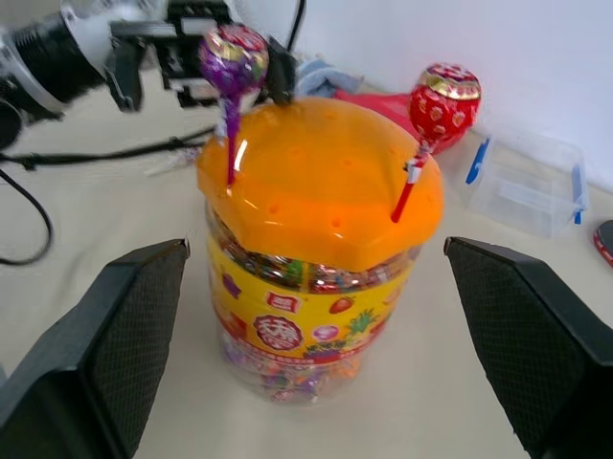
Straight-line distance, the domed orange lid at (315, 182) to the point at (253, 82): 50 millimeters.
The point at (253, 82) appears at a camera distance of 145 millimeters.
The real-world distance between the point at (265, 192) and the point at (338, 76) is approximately 603 millimeters.
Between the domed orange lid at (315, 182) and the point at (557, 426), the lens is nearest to the point at (557, 426).
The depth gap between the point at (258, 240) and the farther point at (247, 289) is 30 millimeters.
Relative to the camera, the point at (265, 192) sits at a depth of 171 millimeters.
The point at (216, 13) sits 228 millimeters from the camera.
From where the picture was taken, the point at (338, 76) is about 704 millimeters away.
